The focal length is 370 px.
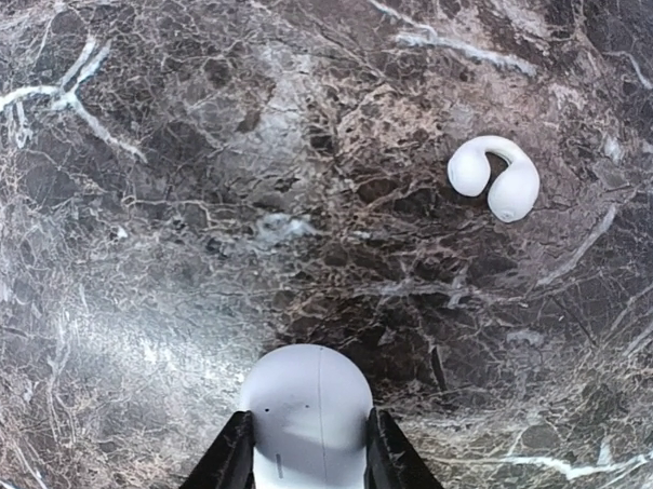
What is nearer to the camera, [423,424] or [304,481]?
[304,481]

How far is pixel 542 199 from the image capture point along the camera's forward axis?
10.4cm

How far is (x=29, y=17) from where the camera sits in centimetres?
10.3

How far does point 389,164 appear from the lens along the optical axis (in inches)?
4.15

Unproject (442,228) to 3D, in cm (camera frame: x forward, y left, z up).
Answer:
(10.7, -3.5, 0.5)

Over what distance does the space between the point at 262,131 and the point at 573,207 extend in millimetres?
103

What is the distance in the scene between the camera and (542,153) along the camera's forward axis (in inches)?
4.02

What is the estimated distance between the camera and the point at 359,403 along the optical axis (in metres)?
0.09

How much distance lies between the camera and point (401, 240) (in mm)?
108

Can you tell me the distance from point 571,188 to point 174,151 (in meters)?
0.13

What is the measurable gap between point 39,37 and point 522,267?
20.4 cm

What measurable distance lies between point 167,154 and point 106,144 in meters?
0.03

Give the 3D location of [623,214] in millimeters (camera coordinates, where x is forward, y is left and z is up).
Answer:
(103, -106, 10)

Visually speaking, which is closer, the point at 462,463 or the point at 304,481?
the point at 304,481

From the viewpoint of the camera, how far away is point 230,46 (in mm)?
103

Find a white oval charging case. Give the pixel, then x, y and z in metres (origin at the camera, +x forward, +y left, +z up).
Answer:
[306,407], at (0.086, 0.005, -0.041)

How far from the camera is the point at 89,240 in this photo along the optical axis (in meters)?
0.11

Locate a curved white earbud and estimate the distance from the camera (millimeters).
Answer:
[494, 177], 101 millimeters
